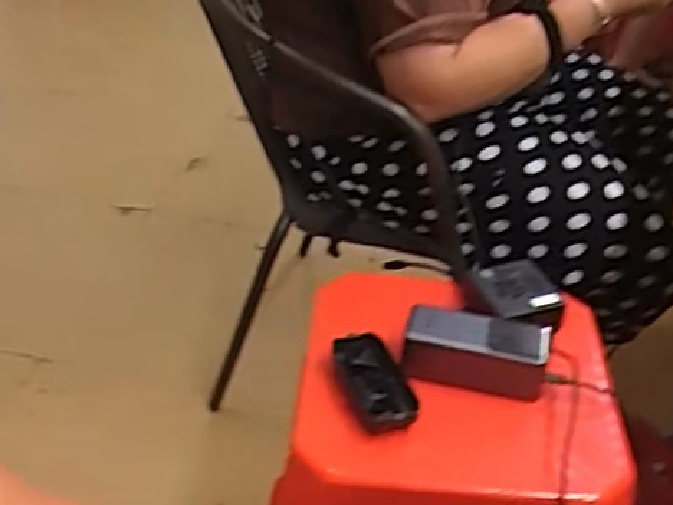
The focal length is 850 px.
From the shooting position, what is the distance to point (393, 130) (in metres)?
1.074

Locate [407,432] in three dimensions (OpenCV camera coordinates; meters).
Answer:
(0.062, 0.156, 0.730)

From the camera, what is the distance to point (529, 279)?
86.8 centimetres

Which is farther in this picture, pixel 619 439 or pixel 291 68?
pixel 291 68

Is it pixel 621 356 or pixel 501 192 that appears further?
pixel 621 356

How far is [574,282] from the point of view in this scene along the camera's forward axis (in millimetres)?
1072

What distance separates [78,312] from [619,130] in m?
1.288

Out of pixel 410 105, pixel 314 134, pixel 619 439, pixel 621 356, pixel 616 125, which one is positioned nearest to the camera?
pixel 619 439

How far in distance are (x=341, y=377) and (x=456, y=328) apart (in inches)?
4.54

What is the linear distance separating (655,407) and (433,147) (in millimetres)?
670

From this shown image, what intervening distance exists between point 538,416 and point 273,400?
0.705 meters

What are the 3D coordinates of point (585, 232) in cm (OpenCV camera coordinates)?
(30.8, -2.5, 105.2)

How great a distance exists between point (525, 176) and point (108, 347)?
1254 mm

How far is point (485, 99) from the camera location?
1014 mm

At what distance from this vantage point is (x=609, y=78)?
135.1 centimetres

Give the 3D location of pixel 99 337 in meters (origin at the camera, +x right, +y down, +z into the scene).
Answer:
(-0.563, 0.202, 1.993)

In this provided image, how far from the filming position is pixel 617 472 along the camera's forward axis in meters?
0.706

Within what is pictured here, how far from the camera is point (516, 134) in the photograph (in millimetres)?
1074

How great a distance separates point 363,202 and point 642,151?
0.479 metres

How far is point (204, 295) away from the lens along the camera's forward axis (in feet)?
6.314

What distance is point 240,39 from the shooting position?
3.477 feet

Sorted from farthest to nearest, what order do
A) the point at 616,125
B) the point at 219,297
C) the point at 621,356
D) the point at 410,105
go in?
the point at 219,297 → the point at 621,356 → the point at 616,125 → the point at 410,105

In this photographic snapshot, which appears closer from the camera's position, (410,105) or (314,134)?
(410,105)
